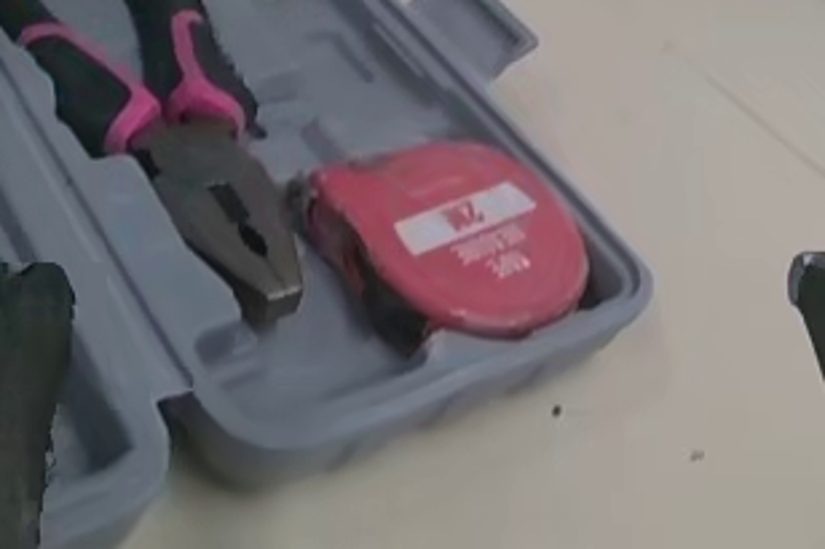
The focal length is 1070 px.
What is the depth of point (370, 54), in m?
0.30
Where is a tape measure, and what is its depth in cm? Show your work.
Pixel: (445, 231)
Edge pixels: (338, 271), (570, 218)
Size in pixels = sqrt((570 - 338)^2 + (271 - 218)^2) = 238 px
Real size: about 5.9 cm
Distance from the camera = focal length * real size / size in pixels = 1070 * 5.9 / 238 = 26.5 cm
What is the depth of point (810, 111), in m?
0.40
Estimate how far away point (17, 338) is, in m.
0.09
